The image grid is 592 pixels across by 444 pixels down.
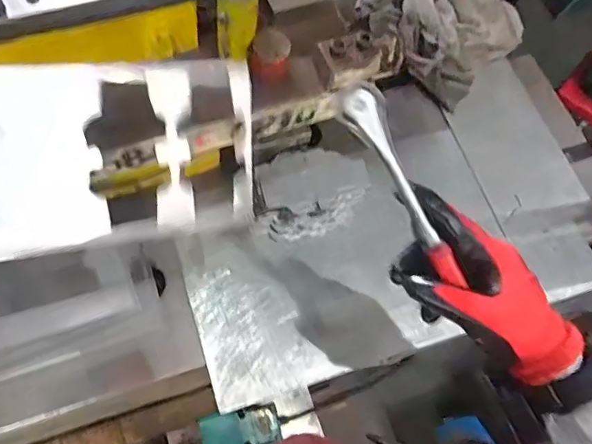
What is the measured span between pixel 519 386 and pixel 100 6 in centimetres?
48.6

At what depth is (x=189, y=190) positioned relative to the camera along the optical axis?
0.377 m

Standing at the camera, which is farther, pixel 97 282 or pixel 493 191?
pixel 493 191

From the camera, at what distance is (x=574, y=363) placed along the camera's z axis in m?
0.370

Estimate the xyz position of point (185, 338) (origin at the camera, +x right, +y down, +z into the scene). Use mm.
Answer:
(-127, 133, 550)

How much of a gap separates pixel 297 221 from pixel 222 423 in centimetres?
80.1

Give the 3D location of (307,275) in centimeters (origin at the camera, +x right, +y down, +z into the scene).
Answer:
(1.2, 6.6, 59.9)

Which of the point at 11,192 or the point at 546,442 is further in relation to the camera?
the point at 546,442

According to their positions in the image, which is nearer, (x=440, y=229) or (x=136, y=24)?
(x=440, y=229)

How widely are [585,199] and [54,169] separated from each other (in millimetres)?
659

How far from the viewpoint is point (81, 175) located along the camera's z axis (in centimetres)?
32.5

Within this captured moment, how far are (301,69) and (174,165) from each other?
262 mm

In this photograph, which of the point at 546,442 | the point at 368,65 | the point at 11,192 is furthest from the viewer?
the point at 368,65

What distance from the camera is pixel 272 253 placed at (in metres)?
0.599

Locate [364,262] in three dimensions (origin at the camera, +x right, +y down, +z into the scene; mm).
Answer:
(85, 51, 633)

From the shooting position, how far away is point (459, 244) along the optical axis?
14.75 inches

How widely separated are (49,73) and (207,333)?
0.344 m

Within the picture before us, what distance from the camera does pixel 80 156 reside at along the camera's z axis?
32.1cm

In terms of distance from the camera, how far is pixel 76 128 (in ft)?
1.035

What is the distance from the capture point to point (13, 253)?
1.021 feet

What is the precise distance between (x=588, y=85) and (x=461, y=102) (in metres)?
0.557

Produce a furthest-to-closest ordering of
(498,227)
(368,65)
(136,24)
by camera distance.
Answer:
(498,227) > (368,65) > (136,24)

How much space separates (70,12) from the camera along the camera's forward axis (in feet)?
1.473
